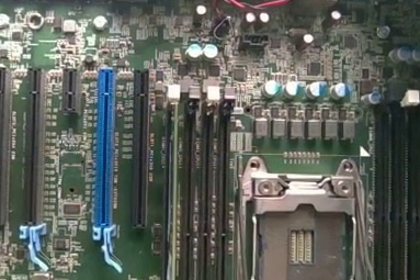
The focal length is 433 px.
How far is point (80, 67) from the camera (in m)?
0.26
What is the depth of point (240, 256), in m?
0.25
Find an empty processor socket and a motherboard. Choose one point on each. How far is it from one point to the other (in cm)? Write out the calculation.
Empty processor socket: at (299, 247), depth: about 25.5 cm
Motherboard: at (64, 149), depth: about 25.7 cm
Difference across the image: about 15.1 cm
Depth difference = 25.7 - 25.5 = 0.2 cm
Straight-line distance = sqrt(difference across the image^2 + depth difference^2) = sqrt(15.1^2 + 0.2^2) = 15.1 cm
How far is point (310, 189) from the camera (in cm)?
25.2
